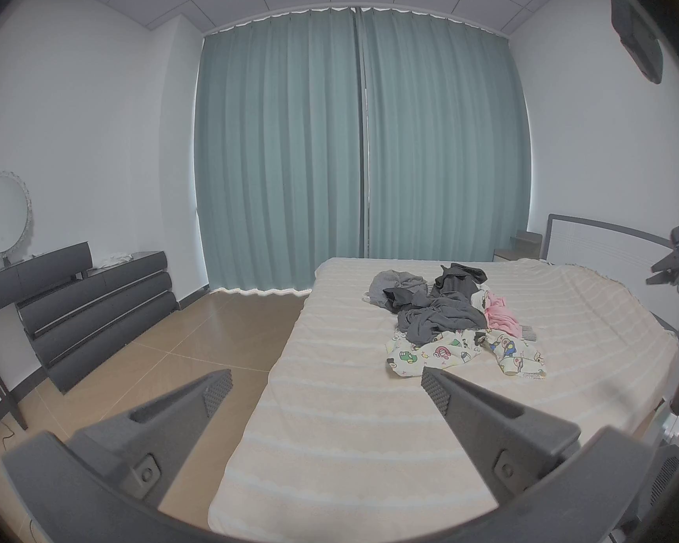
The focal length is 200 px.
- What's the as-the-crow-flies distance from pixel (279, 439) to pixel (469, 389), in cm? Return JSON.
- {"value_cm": 35.5}
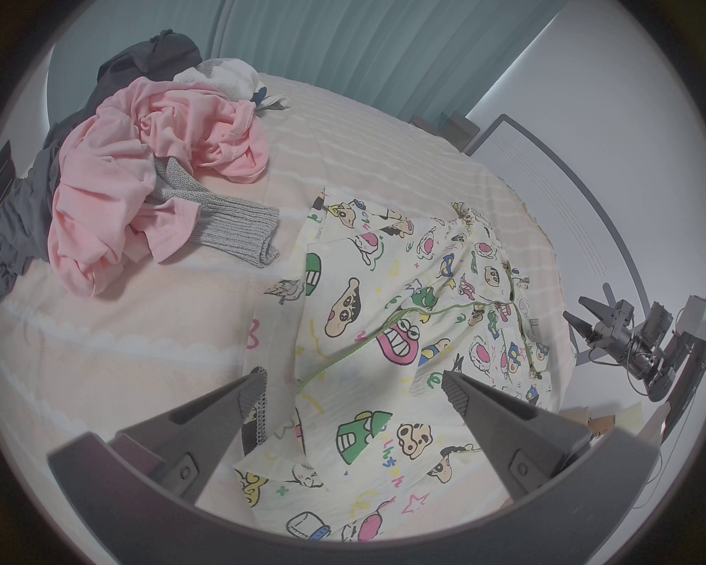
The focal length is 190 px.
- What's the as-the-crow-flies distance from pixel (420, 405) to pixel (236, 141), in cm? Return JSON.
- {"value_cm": 34.7}
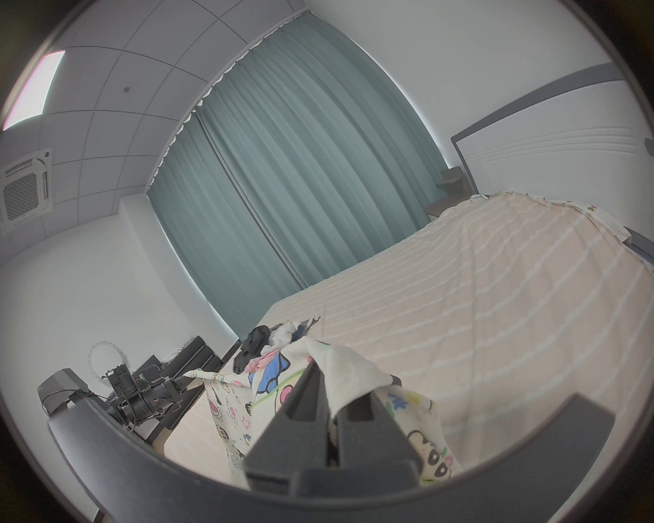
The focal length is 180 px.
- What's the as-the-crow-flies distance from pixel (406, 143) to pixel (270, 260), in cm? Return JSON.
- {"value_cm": 169.2}
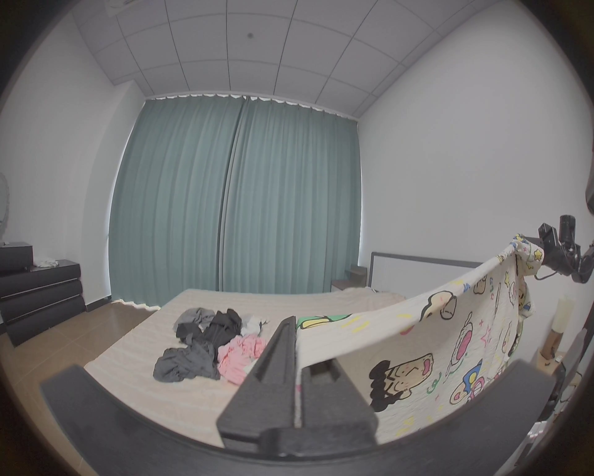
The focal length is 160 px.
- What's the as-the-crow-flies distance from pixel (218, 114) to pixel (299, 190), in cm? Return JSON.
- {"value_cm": 148.4}
